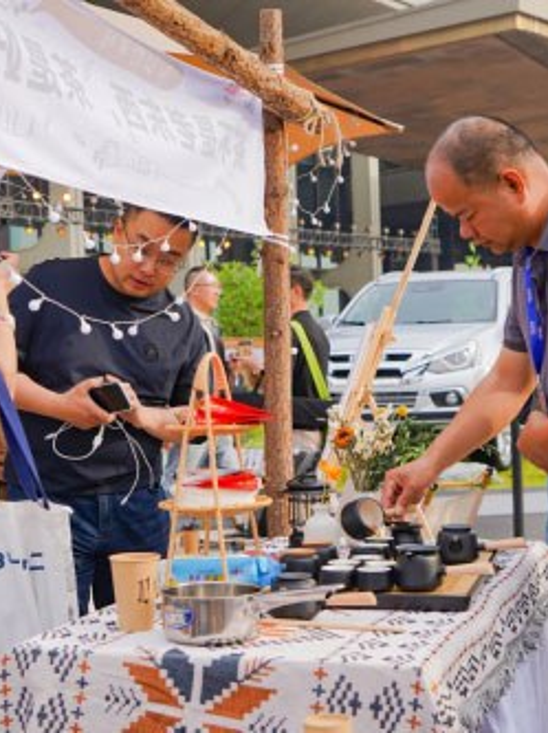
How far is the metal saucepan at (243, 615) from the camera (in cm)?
235.5
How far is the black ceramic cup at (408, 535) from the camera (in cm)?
325.4
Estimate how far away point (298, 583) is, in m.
2.565
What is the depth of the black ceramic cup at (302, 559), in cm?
292.6
